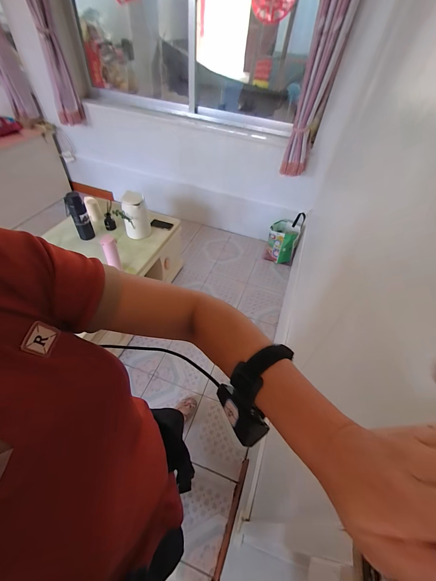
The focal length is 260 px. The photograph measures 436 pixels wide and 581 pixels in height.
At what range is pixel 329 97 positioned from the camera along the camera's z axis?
1.638m

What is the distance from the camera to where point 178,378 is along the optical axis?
1492mm

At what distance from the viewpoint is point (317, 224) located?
2054mm

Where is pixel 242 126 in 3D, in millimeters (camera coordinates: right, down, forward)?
(189, -1253, 1961)

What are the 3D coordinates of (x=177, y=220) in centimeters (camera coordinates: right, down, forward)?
(-28.5, -48.8, 179.1)

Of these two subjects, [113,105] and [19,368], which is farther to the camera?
[113,105]

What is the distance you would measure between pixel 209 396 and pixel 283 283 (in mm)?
1099

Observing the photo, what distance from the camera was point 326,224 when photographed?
2.008 meters

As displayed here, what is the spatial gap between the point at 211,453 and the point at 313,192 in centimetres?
182.1

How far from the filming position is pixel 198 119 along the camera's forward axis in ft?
6.739

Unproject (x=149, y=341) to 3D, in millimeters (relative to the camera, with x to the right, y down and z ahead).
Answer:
(-428, 321, 1607)

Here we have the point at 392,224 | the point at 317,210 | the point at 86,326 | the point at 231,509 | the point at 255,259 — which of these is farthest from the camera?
the point at 255,259

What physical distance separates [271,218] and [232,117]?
2.755 ft

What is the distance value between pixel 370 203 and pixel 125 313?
1.908 metres

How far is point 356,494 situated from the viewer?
15.8 cm

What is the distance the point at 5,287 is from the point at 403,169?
6.117 ft

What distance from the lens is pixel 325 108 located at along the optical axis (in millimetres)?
1683

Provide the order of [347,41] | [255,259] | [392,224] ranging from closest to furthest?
[347,41] < [392,224] < [255,259]

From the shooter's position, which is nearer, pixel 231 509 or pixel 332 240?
pixel 231 509

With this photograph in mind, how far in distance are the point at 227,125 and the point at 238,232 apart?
2.870ft

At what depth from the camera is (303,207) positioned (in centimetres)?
203.4

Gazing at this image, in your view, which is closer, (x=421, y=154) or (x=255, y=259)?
(x=421, y=154)

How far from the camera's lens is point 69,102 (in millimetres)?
2154
